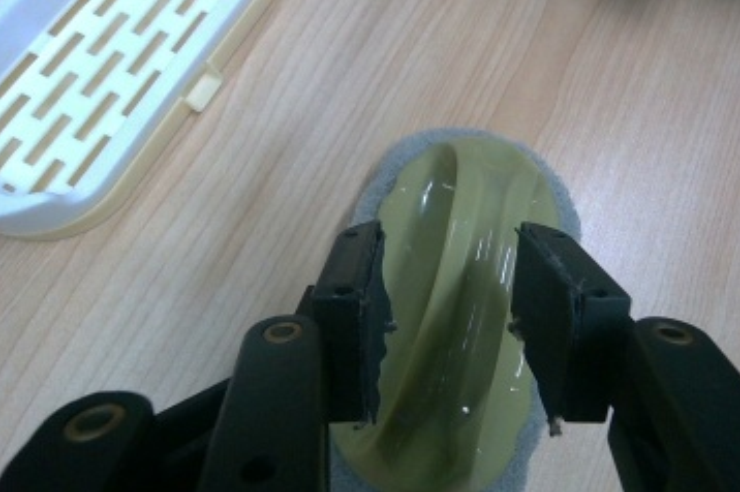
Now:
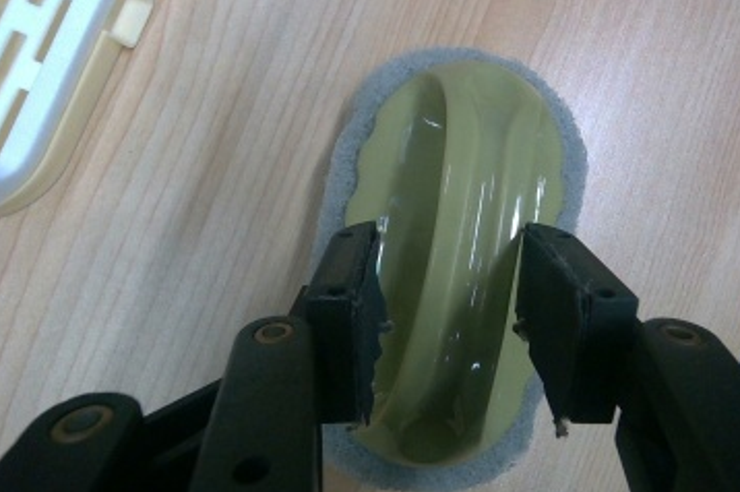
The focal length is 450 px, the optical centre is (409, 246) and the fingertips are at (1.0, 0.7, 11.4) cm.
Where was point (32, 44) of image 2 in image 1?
[122, 102]
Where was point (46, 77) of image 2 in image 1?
[128, 128]
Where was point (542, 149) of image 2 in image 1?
[537, 213]
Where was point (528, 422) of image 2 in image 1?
[521, 470]
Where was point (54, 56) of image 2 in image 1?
[137, 113]
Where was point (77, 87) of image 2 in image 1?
[150, 137]
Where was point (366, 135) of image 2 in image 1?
[387, 192]
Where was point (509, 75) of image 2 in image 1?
[513, 149]
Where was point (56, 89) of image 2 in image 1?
[134, 137]
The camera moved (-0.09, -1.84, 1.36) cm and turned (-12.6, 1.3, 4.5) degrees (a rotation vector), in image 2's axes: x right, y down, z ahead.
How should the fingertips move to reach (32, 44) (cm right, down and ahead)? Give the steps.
In image 1: (122, 102)
Lens distortion: small
Without the rotation = (122, 102) rotated by (12.6, -1.3, -4.5) degrees = (62, 7)
Disparity in y = 7 - 44 = -37 px
Pixels from centre = 7 - 246 = -239 px
Depth = (focal length * move down - pixels from centre * move ahead) / disparity = (450 * (-1.84) - (-239) * 1.36) / (-37) = (-828 - (-325.04)) / (-37) = -502.96 / (-37) = 13.6 cm
Right of the camera = (x - centre x) * depth / focal length = (32 - 409) * 13.6 / 450 = -11.4 cm
Down from the camera = (y - centre y) * depth / focal length = (44 - 246) * 13.6 / 450 = -6.1 cm
From the fingertips = (right, down, depth) - fingertips = (-11.4, -6.1, 13.6) - (1.0, 0.7, 11.4) = (-12.4, -6.8, 2.2) cm
Between the fingers? no
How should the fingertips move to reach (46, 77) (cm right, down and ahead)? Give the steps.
In image 1: (128, 128)
Lens distortion: small
Without the rotation = (128, 128) rotated by (12.6, -1.3, -4.5) degrees = (76, 37)
Disparity in y = 37 - 77 = -40 px
Pixels from centre = 37 - 246 = -209 px
Depth = (focal length * move down - pixels from centre * move ahead) / disparity = (450 * (-1.84) - (-209) * 1.36) / (-40) = (-828 - (-284.24)) / (-40) = -543.76 / (-40) = 13.6 cm
Right of the camera ~ -11.1 cm
Down from the camera ~ -5.2 cm
From the fingertips = (right, down, depth) - fingertips = (-11.1, -5.2, 13.6) - (1.0, 0.7, 11.4) = (-12.1, -5.9, 2.2) cm
Between the fingers? no
